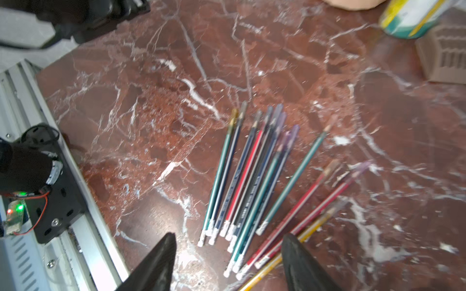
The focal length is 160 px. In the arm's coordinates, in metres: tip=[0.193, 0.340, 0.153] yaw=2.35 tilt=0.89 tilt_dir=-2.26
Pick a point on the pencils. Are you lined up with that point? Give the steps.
Pencils: pixel (251, 181)
Where the gripper would land, going straight down: (241, 232)
Offset right in the image: about 0.017 m
Offset up in the image: about 0.061 m
Image right, in the arm's axes = (cos(yaw), sin(yaw)) = (cos(2.35), sin(2.35)) = (-0.703, 0.711)
Image up, in the arm's axes = (-sin(yaw), cos(yaw)) = (-0.711, -0.703)
Move = offset right * image right + offset up * image up = 0.017 * (-0.703, 0.711) + 0.061 * (-0.711, -0.703) = (-0.055, -0.031) m
New position = tip + move = (0.193, 0.340) + (-0.055, -0.031) = (0.138, 0.309) m
Length of the move = sqrt((-0.055)^2 + (-0.031)^2) = 0.063 m
Lined up (within 0.02 m)? 0.063 >= 0.02, so no
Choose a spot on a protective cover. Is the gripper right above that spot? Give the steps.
Protective cover: pixel (294, 131)
Where the gripper would land, going straight down: (241, 232)
Offset right in the image: about 0.084 m
Offset up in the image: about 0.132 m
Image right, in the arm's axes = (cos(yaw), sin(yaw)) = (cos(2.35), sin(2.35)) = (-0.703, 0.711)
Image up, in the arm's axes = (-sin(yaw), cos(yaw)) = (-0.711, -0.703)
Move = offset right * image right + offset up * image up = 0.084 * (-0.703, 0.711) + 0.132 * (-0.711, -0.703) = (-0.153, -0.033) m
New position = tip + move = (0.193, 0.340) + (-0.153, -0.033) = (0.040, 0.307) m
Length of the move = sqrt((-0.153)^2 + (-0.033)^2) = 0.157 m
Lined up (within 0.02 m)? 0.157 >= 0.02, so no
